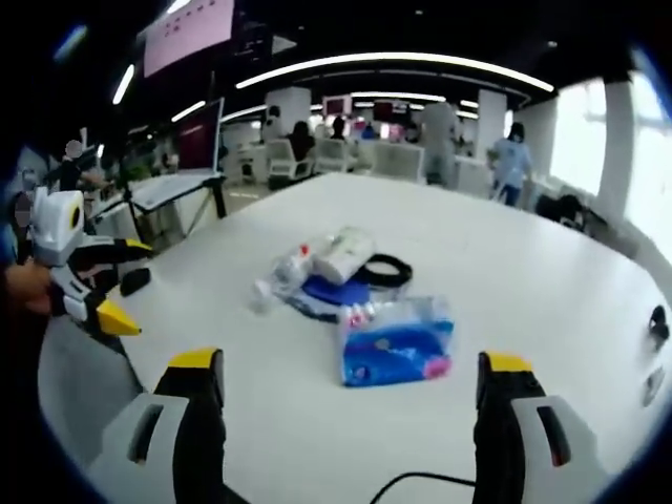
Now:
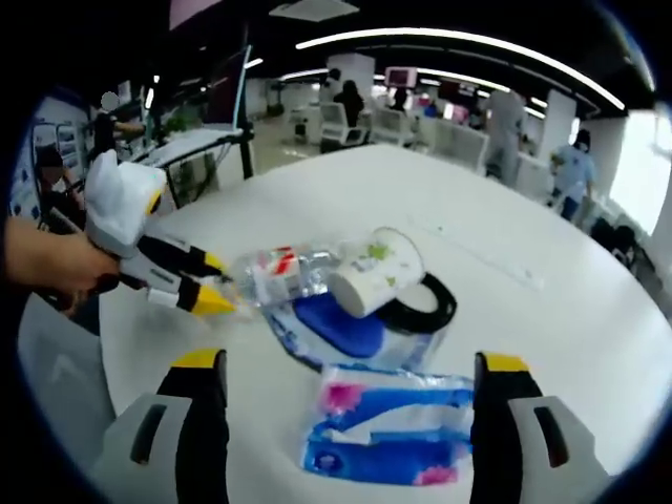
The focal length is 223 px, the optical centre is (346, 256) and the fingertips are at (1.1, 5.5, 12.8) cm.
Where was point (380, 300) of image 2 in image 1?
[350, 268]
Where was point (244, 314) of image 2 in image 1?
[269, 302]
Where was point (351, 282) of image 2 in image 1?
[327, 261]
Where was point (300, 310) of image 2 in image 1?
[307, 288]
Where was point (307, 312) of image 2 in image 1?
[311, 289]
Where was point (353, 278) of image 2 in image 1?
[327, 258]
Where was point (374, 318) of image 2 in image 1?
[357, 285]
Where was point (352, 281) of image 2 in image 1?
[327, 260]
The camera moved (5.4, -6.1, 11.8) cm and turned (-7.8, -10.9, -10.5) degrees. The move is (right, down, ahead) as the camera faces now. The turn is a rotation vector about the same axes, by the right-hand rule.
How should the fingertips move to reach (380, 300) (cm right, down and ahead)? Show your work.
Match in image 1: (350, 268)
Lens distortion: small
Without the rotation = (350, 268) rotated by (7.8, 10.9, 10.5) degrees = (393, 242)
Parallax in y = 242 - 300 = -58 px
Pixels from centre = 242 - 256 = -14 px
Depth = (focal length * move down - pixels from centre * move ahead) / parallax = (223 * (-6.1) - (-14) * 11.8) / (-58) = (-1360.3 - (-165.2)) / (-58) = -1195.1 / (-58) = 20.6 cm
Right of the camera ≈ 3.3 cm
Down from the camera ≈ 4.2 cm
From the fingertips = (right, down, depth) - fingertips = (3.3, 4.2, 20.6) - (1.1, 5.5, 12.8) = (2.2, -1.3, 7.8) cm
Would the fingertips close on that exact spot? no
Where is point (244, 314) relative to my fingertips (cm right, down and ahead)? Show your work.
Match in image 1: (269, 302)
Lens distortion: small
Without the rotation = (269, 302) rotated by (7.8, 10.9, 10.5) degrees = (311, 260)
Parallax in x = 311 - 244 = 67 px
Pixels from centre = 311 - 346 = -35 px
Depth = (focal length * move right - pixels from centre * move ahead) / parallax = (223 * 5.4 - (-35) * 11.8) / 67 = (1204.2 - (-413)) / 67 = 1617.2 / 67 = 24.1 cm
Right of the camera ≈ -12.2 cm
Down from the camera ≈ 6.9 cm
From the fingertips = (right, down, depth) - fingertips = (-12.2, 6.9, 24.1) - (1.1, 5.5, 12.8) = (-13.3, 1.4, 11.3) cm
Would the fingertips close on that exact spot? no
